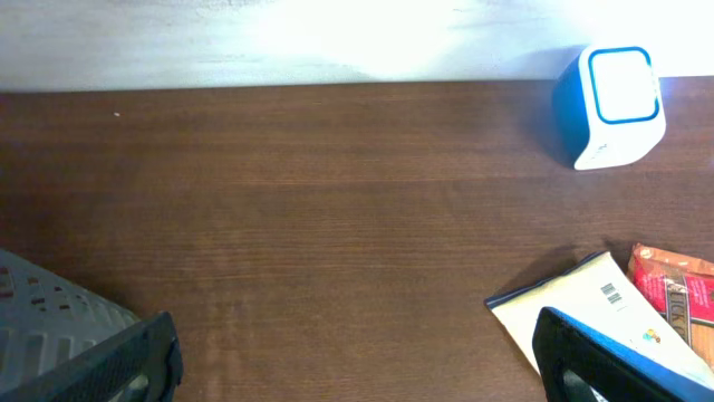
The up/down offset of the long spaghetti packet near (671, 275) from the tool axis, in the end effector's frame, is 0.153 m down.
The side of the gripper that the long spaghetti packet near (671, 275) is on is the right.
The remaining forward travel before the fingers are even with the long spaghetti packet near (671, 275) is 0.222 m.
